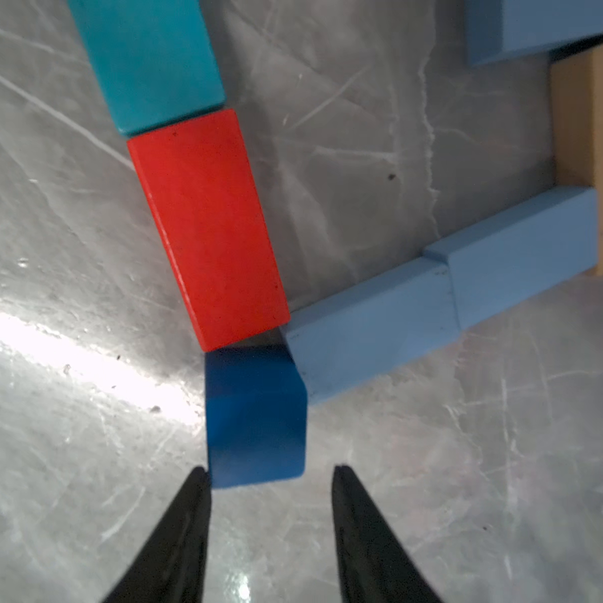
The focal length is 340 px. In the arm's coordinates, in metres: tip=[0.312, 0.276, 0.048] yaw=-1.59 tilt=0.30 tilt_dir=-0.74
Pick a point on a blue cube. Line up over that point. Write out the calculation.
Blue cube: at (254, 417)
Spot straight below the gripper: (266, 477)
Gap right in the picture ≈ -0.003 m
Gap up in the picture ≈ 0.019 m
Picture right, in the arm's axes = (cos(yaw), sin(yaw)) = (cos(-1.59), sin(-1.59)) = (-0.019, -1.000)
Picture up, in the arm's axes = (-sin(yaw), cos(yaw)) = (1.000, -0.019)
Move = gap right × picture right + gap up × picture up = -0.003 × (-0.019, -1.000) + 0.019 × (1.000, -0.019) = (0.019, 0.003) m
Target = tip + move = (0.312, 0.276) + (0.019, 0.003) = (0.331, 0.279) m
Distance to move = √(0.019² + 0.003²) = 0.019 m
Lined up to begin with (within 0.02 m)? 0.019 < 0.02, so yes
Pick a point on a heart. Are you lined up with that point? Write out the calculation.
Heart: at (208, 224)
Spot straight below the gripper: (266, 477)
Gap right in the picture ≈ -0.014 m
Gap up in the picture ≈ 0.068 m
Picture right, in the arm's axes = (cos(yaw), sin(yaw)) = (cos(-1.59), sin(-1.59)) = (-0.019, -1.000)
Picture up, in the arm's axes = (-sin(yaw), cos(yaw)) = (1.000, -0.019)
Move = gap right × picture right + gap up × picture up = -0.014 × (-0.019, -1.000) + 0.068 × (1.000, -0.019) = (0.068, 0.013) m
Target = tip + move = (0.312, 0.276) + (0.068, 0.013) = (0.380, 0.289) m
Distance to move = √(0.068² + 0.013²) = 0.069 m
Lined up (within 0.02 m)? 0.069 ≥ 0.02, so no
